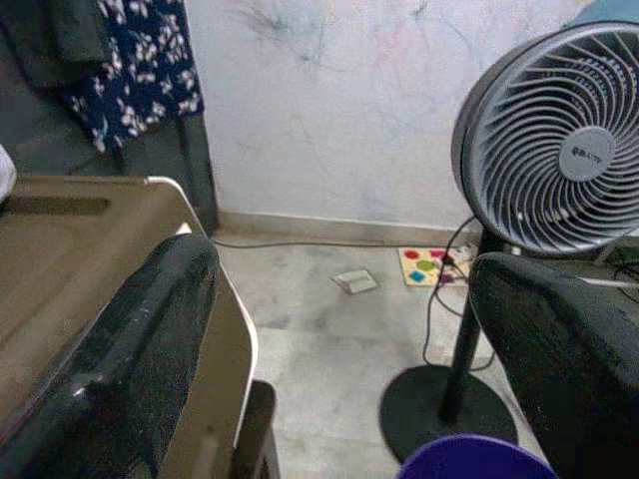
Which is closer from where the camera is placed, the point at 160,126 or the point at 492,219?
the point at 492,219

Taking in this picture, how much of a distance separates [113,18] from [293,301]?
80.9cm

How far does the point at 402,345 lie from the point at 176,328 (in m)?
1.053

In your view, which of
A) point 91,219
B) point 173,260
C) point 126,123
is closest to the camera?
point 173,260

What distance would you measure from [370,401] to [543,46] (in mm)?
780

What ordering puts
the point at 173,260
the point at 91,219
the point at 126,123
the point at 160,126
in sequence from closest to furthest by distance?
the point at 173,260, the point at 91,219, the point at 126,123, the point at 160,126

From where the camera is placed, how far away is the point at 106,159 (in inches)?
35.23

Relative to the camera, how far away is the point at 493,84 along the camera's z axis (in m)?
0.438

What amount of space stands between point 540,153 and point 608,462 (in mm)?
470

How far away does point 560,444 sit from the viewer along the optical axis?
0.235 feet

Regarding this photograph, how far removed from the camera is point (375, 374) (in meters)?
0.993

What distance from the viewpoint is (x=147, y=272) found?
0.074m

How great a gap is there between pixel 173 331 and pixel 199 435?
254 mm

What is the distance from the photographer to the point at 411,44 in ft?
3.732

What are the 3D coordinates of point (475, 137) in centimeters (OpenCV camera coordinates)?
(17.0, -11.3, 45.1)

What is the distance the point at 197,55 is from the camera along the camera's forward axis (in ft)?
4.040

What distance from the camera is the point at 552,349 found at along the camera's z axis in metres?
0.072

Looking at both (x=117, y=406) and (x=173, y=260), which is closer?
(x=117, y=406)

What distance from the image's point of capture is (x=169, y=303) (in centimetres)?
6.9

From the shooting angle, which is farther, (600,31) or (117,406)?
(600,31)

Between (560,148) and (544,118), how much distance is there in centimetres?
4.0

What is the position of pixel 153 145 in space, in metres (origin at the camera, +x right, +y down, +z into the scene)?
(-0.447, -0.248, 1.072)

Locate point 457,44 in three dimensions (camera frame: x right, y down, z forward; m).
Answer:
(0.373, -0.539, 1.121)
